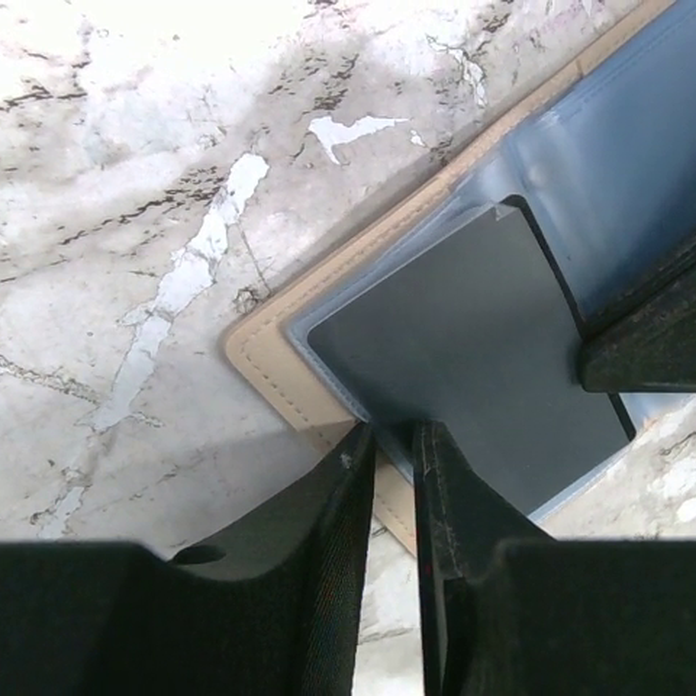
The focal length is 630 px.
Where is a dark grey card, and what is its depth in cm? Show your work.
Location: (447, 348)
Edge pixels: (384, 446), (573, 317)
Apparent size = √((573 − 384)² + (446 − 317)²) = 229 px
Actual size ≈ 5.7 cm
Depth = focal length × actual size ÷ apparent size = 630 × 5.7 ÷ 229 = 15.7 cm
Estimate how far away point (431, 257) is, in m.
0.139
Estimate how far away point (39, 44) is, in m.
0.103
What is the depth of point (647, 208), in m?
0.161
